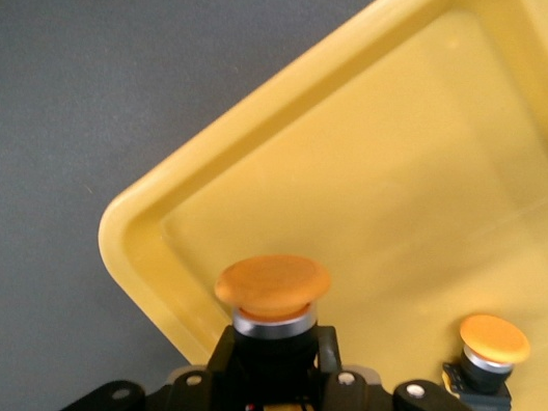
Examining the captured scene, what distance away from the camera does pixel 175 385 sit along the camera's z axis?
117 millimetres

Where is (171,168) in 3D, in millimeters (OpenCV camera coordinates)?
(-53, -19, 212)

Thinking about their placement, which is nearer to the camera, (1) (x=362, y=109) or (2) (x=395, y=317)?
(1) (x=362, y=109)

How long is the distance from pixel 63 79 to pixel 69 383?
221 millimetres

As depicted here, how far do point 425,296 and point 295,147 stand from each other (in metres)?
0.125

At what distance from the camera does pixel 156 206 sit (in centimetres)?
22.7

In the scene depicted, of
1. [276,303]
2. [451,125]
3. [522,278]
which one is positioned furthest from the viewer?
[522,278]

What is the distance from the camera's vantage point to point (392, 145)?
0.733ft

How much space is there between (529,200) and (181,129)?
0.207 metres

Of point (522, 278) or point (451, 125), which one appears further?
point (522, 278)

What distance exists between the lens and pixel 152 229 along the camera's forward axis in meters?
0.247

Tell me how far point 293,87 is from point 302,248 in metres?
0.099

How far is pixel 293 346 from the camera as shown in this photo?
13.5 centimetres

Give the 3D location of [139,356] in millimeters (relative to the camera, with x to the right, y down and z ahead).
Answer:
(-97, 109, 292)

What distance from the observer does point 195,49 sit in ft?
0.735

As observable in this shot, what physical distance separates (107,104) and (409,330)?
23.4 cm

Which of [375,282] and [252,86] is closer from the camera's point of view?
[252,86]

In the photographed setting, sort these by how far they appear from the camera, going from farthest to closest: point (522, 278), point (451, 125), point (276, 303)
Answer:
point (522, 278), point (451, 125), point (276, 303)

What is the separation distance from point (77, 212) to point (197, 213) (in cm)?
8.0

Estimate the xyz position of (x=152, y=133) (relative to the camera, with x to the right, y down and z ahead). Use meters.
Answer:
(-0.071, -0.042, 0.241)

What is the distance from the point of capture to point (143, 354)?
29.1cm

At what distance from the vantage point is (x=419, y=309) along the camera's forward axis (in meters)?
0.252

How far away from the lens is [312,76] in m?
0.195
